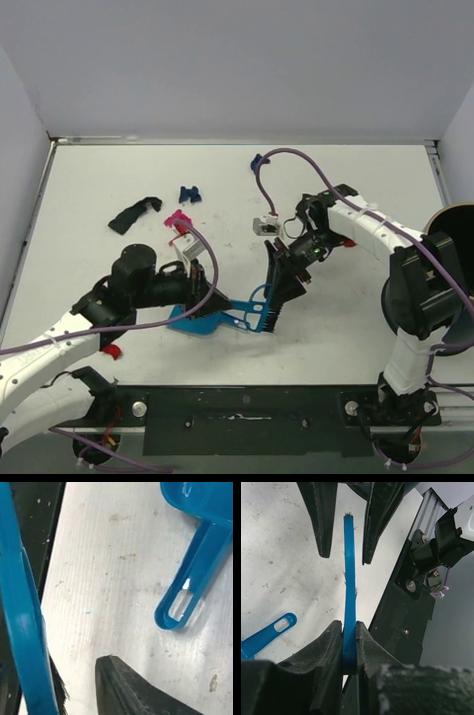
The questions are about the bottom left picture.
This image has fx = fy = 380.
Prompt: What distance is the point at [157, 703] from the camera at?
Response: It's 0.097 m away.

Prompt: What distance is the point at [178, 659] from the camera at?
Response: It's 0.267 m away.

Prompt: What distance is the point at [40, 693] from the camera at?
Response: It's 0.104 m away.

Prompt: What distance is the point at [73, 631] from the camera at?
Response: It's 0.313 m away.

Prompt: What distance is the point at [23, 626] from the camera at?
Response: It's 0.103 m away.

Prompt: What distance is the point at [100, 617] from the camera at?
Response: It's 0.304 m away.

